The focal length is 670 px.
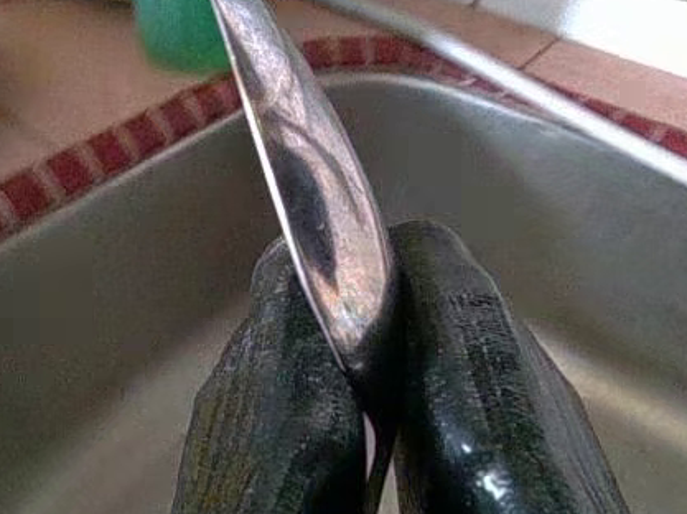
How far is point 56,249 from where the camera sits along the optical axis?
24.3 cm

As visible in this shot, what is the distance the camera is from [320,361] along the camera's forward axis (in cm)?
6.4

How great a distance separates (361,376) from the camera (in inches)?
2.61

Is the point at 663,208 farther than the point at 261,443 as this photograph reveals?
Yes

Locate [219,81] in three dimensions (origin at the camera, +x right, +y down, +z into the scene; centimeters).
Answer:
(-5.8, -8.2, 29.9)

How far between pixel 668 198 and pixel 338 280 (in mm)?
268

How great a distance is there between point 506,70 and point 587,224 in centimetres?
8.4

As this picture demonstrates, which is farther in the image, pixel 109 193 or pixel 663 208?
pixel 663 208

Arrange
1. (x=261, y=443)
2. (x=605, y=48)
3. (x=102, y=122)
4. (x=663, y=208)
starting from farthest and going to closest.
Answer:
(x=605, y=48)
(x=663, y=208)
(x=102, y=122)
(x=261, y=443)

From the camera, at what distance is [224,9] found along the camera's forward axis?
0.274 feet

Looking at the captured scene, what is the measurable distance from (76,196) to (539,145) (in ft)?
0.690

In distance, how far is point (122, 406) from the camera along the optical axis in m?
0.317

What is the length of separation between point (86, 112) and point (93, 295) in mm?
77

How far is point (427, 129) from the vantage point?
0.343m

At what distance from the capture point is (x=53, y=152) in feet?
0.814

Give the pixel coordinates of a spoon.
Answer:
(295,186)

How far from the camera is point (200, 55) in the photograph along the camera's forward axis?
293 millimetres

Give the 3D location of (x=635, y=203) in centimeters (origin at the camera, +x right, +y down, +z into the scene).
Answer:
(13.1, -2.5, 30.5)
